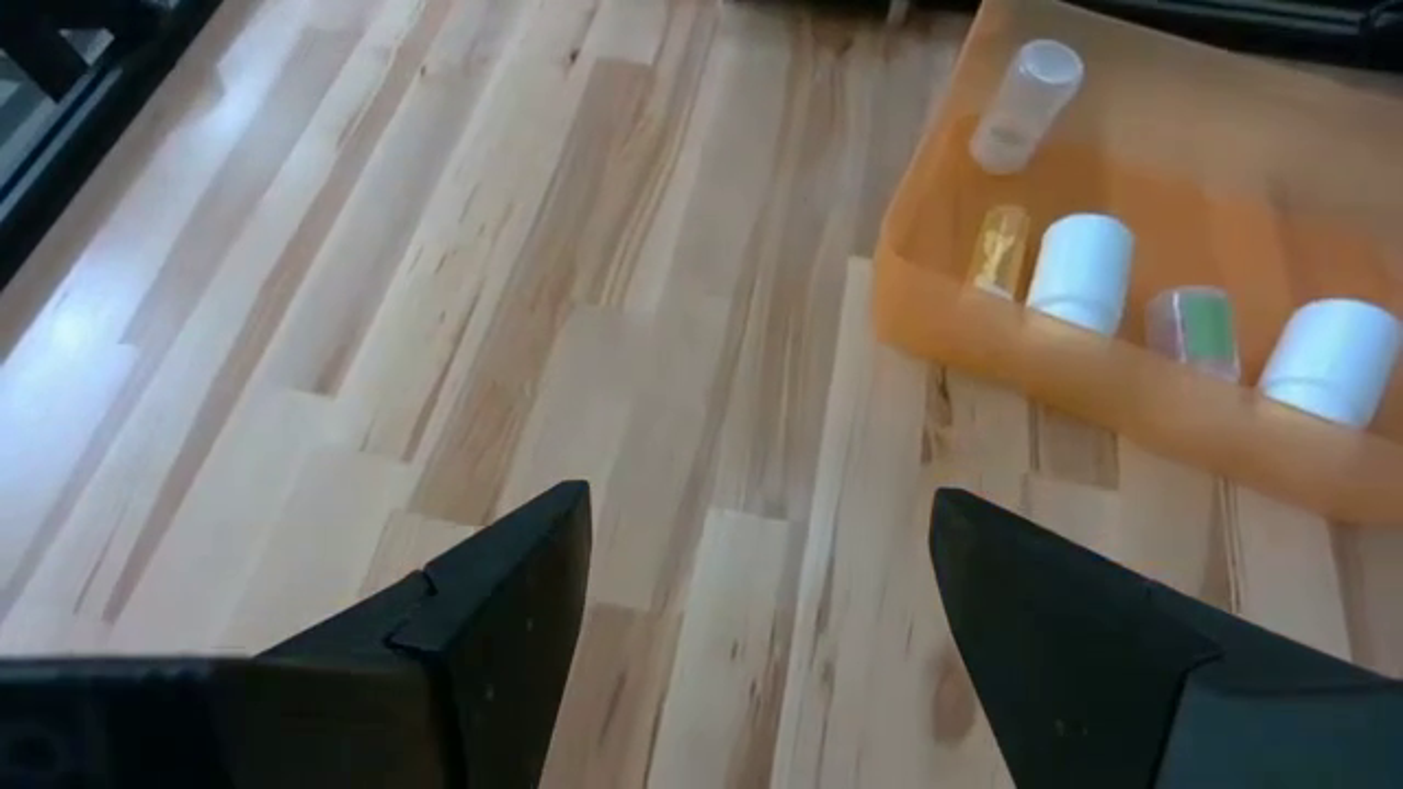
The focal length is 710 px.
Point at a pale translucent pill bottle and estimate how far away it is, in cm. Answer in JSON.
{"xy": [1044, 73], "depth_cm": 32.9}
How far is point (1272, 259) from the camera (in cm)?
36.0
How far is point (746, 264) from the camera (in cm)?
36.0
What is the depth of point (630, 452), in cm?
31.6
